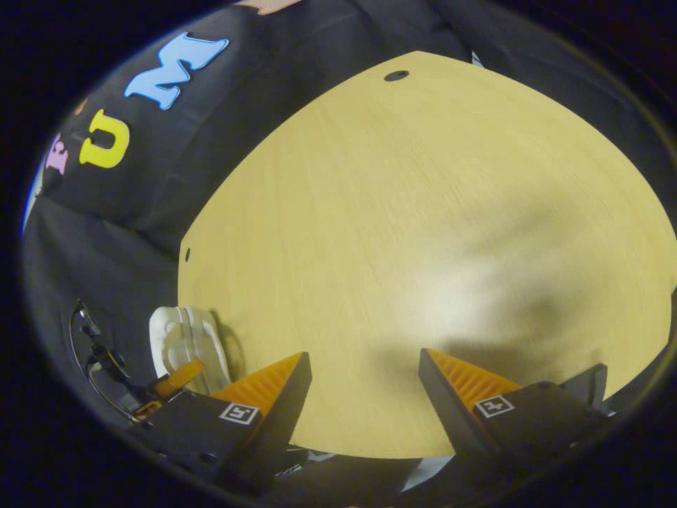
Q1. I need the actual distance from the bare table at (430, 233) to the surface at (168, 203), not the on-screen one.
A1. ~92.2 centimeters.

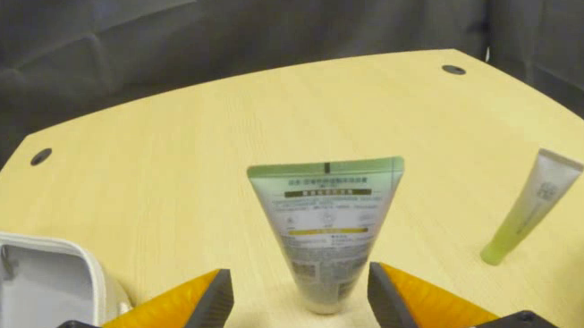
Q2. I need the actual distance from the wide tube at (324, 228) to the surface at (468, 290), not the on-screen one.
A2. ~19.5 centimeters.

